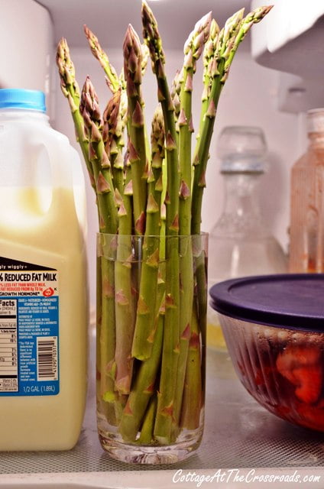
From where the picture was taken, the clear glass tumbler at (x=150, y=345) is about 22.3 inches away.
The asparagus spear at (x=186, y=208) has a depth from the camera of 22.6 inches.
Going straight from the clear glass tumbler at (x=150, y=345) to the asparagus spear at (x=186, y=208) covers 3.5 inches.
From the lens, the point at (x=118, y=376) is about 22.5 inches away.
Taking depth into account, the point at (x=118, y=376) and the point at (x=189, y=176) are 5.4 inches apart.
